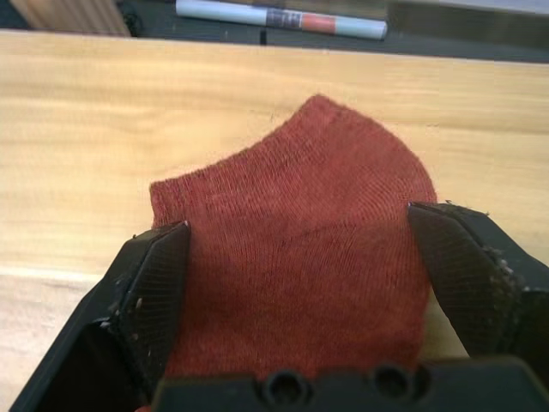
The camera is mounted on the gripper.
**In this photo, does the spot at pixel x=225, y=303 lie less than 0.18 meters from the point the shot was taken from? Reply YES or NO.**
YES

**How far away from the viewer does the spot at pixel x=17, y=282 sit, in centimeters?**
The spot at pixel x=17, y=282 sits about 11.4 centimeters away.

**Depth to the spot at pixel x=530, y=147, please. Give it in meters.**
It's 0.140 meters away.

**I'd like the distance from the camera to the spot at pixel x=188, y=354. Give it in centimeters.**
The depth is 9.5 centimeters.

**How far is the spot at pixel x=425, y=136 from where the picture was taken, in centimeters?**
It's roughly 14.2 centimeters from the lens.

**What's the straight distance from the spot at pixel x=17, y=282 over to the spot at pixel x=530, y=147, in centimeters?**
I get 20.3 centimeters.

